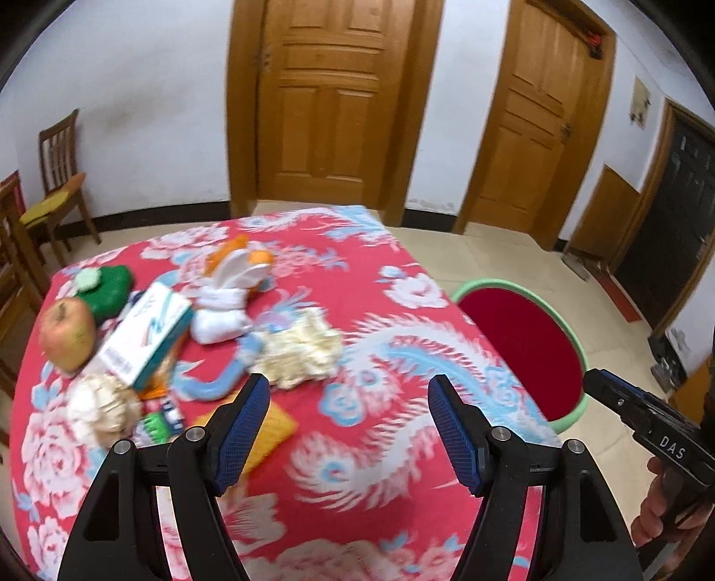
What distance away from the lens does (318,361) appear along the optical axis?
18.5 centimetres

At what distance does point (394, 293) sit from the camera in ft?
1.004

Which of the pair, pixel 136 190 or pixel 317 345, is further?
pixel 136 190

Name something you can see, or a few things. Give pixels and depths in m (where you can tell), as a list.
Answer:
- apple (67, 335)
- red floral cloth (366, 286): 0.309 m
- carton (147, 335): 0.177 m
- toy rabbit (227, 286): 0.222 m
- crumpled white paper wad (299, 349): 0.190 m
- flat yellow packet (272, 429): 0.162 m

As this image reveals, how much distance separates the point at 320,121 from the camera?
131.7 centimetres

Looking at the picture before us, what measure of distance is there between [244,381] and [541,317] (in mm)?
434

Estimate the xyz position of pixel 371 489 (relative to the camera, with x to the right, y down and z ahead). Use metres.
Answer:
(0.014, 0.127, 0.160)

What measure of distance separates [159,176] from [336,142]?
3.482 feet

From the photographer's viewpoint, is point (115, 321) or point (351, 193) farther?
point (351, 193)

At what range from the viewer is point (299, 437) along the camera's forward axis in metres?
0.183

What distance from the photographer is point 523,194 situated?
1.650 m

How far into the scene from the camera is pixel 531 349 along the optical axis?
0.403 meters

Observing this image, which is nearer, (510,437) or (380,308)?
(510,437)

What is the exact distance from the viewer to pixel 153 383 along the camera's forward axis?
0.588 ft

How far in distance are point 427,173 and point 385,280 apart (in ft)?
4.261

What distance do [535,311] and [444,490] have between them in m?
0.342

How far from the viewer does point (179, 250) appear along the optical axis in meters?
0.324

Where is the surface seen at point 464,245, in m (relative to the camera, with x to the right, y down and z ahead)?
(0.687, -0.367, 1.550)
